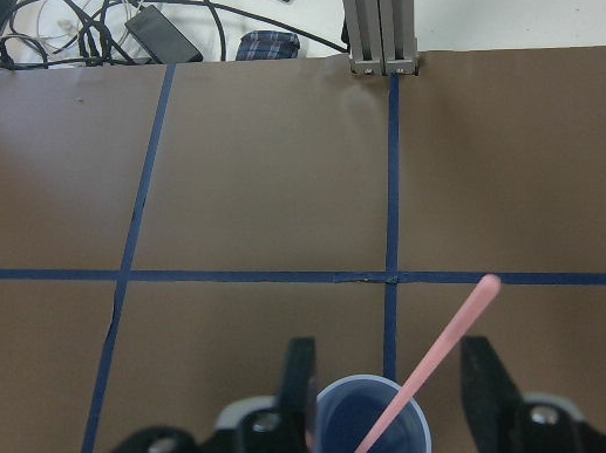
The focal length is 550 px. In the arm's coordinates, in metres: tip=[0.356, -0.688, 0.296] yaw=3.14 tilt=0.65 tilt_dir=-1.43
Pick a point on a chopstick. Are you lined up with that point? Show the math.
Chopstick: at (438, 354)
Going straight down, the gripper lands at: (407, 433)
Error right in the image ≈ 0.018 m
Error up in the image ≈ 0.017 m
Image right, in the arm's axes = (cos(yaw), sin(yaw)) = (cos(3.14), sin(3.14)) = (-1.000, 0.002)
Image up, in the arm's axes = (-sin(yaw), cos(yaw)) = (-0.002, -1.000)
Move = error right · image right + error up · image up = 0.018 · (-1.000, 0.002) + 0.017 · (-0.002, -1.000) = (-0.018, -0.017) m
Target = tip + move = (0.356, -0.688) + (-0.018, -0.017) = (0.338, -0.705) m
Distance to move = √((-0.018)² + (-0.017)²) = 0.025 m
Lined up (within 0.02 m)? 0.025 ≥ 0.02, so no
